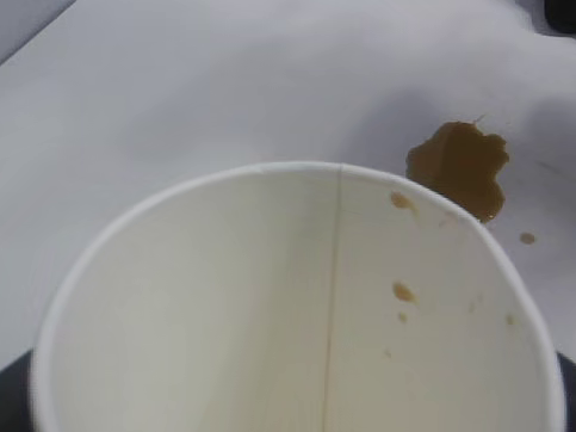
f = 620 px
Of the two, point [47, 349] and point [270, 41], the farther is point [270, 41].
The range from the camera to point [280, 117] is 0.320 m.
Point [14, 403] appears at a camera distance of 0.086 m.
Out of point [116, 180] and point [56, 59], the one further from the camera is point [56, 59].
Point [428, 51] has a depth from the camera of 0.337 m.
